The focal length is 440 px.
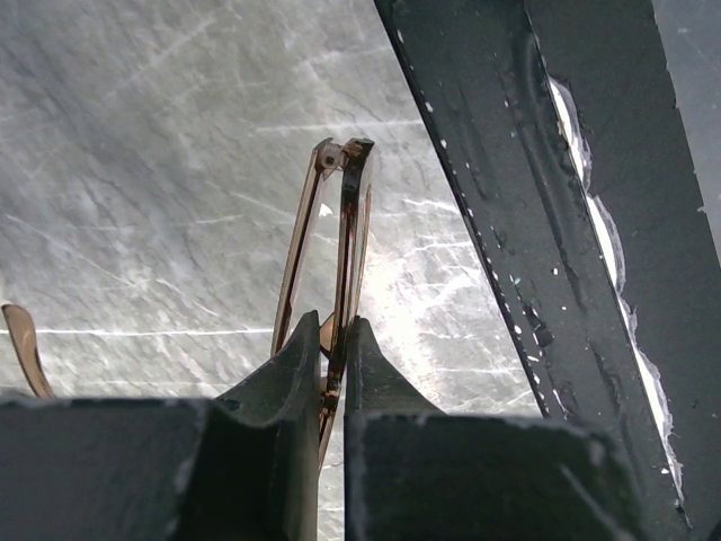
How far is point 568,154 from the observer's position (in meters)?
0.233

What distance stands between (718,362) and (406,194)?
0.213 meters

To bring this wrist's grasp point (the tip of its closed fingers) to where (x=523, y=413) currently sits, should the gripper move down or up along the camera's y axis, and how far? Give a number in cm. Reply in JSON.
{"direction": "down", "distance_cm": 7.5}

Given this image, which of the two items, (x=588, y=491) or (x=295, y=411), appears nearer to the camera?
(x=588, y=491)

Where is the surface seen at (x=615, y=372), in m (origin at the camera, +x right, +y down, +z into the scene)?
(0.161, 0.062, 0.274)

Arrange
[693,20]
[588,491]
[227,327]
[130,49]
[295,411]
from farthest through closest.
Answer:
[227,327] → [130,49] → [693,20] → [295,411] → [588,491]

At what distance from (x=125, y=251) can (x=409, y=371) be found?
200 millimetres

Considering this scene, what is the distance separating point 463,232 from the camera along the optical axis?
0.256 meters

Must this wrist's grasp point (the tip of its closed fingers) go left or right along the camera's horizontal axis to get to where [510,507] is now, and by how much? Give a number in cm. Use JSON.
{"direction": "right", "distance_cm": 1.6}

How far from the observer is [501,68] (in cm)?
22.3

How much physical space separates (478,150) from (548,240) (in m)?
0.066

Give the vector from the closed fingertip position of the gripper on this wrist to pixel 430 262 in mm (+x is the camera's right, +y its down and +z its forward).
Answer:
(49, -24, 115)

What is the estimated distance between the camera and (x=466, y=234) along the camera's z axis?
257 millimetres

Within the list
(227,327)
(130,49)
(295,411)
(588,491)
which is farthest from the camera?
(227,327)

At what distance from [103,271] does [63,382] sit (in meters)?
0.103

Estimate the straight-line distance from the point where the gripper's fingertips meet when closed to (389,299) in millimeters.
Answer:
128

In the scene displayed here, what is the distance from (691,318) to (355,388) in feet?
0.843

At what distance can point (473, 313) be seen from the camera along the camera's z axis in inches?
10.73

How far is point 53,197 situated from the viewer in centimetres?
27.6

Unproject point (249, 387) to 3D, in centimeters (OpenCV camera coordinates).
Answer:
(-2.1, 2.2, 8.5)

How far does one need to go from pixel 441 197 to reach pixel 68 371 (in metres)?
0.293

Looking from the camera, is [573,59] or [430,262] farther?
[430,262]

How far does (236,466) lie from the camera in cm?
4.3

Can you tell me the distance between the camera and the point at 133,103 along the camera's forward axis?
251 mm

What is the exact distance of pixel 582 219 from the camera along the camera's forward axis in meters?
0.244

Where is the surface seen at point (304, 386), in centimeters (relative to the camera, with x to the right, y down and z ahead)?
(-1.1, 2.2, 8.7)

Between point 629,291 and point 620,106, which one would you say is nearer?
point 620,106
